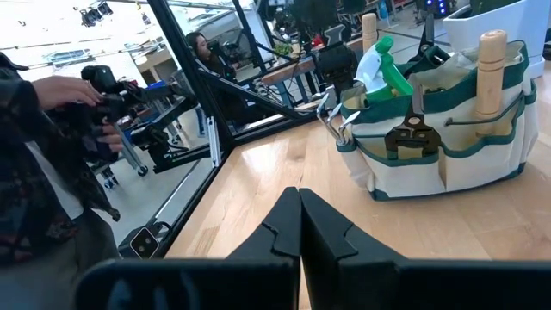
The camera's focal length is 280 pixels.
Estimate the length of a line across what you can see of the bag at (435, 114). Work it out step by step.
True size: about 13.8 cm
Edge pixels: (425, 71), (454, 191)
Apparent size = sqrt((454 - 425)^2 + (191 - 71)^2) = 123 px
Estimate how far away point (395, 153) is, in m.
0.288
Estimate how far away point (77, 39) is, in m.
4.220
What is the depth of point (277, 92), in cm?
213.1
